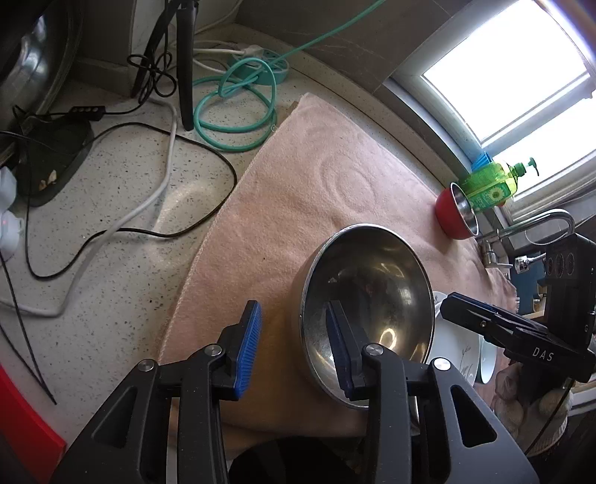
Please tell me the depth of pixel (x=194, y=140) as seen from the camera. -> 9.4 in
Please tell me the depth of pixel (x=367, y=185) as seen from the camera. -> 11.5 in
Please tell me the depth of pixel (x=373, y=122) as seen from the camera. -> 17.3 in
Please tell me the depth of pixel (x=386, y=314) as seen from the camera. -> 7.6 in
Please tell me the depth of pixel (x=310, y=267) as seen from the camera. -> 5.4 in
Please tell me the depth of pixel (x=288, y=333) as seen from the camera. -> 7.5 in
Roughly how far is pixel (x=215, y=290) from pixel (x=310, y=267) in the actual scene? -> 3.3 in
How far are pixel (x=194, y=140) and pixel (x=288, y=333) from each other? -> 9.5 in
